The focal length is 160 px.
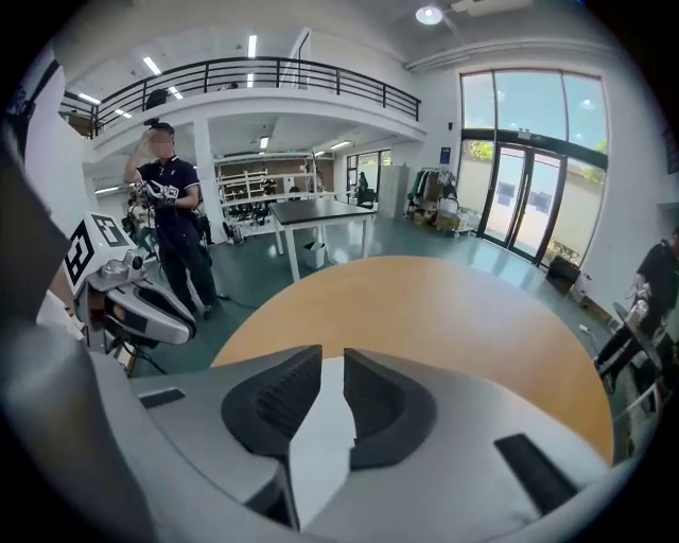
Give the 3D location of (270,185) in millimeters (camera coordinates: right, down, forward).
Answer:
(-2360, -3041, 5103)

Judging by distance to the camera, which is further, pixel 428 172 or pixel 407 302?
pixel 428 172

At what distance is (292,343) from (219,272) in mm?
2188

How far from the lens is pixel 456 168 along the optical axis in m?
2.912

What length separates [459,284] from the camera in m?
0.431

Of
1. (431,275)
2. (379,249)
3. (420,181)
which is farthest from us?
(420,181)

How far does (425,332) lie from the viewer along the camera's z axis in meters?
0.302

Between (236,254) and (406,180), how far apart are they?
15.597ft

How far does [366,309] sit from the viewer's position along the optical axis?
0.372m

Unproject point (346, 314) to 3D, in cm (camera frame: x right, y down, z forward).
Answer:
(2.4, 10.3, 35.8)

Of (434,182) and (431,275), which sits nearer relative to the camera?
(431,275)

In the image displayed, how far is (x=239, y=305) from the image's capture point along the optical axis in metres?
1.375

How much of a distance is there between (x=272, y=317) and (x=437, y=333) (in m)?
0.368

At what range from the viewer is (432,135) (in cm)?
298.8

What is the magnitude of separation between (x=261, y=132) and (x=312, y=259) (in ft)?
13.359

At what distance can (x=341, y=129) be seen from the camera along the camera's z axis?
3370mm

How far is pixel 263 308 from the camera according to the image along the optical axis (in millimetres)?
367

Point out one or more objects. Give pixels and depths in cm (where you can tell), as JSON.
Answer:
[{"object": "desk", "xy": [317, 211], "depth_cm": 131.1}, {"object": "person", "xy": [171, 211]}, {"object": "white cover", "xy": [325, 424]}]
